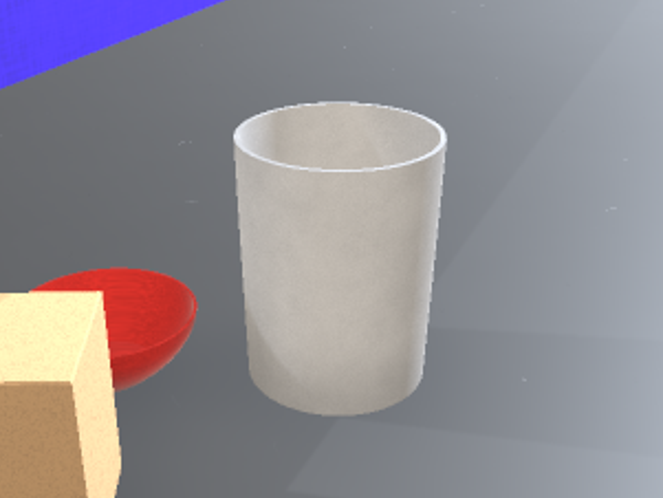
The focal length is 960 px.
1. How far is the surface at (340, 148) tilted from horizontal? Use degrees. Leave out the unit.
88
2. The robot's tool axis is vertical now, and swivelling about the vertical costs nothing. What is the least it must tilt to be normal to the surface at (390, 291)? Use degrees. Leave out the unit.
88
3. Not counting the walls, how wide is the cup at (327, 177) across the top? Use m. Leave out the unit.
0.084
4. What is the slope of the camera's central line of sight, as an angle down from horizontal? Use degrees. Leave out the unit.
26
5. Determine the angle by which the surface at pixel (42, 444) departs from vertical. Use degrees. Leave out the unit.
0
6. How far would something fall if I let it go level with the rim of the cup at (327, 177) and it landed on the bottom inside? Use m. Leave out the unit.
0.107
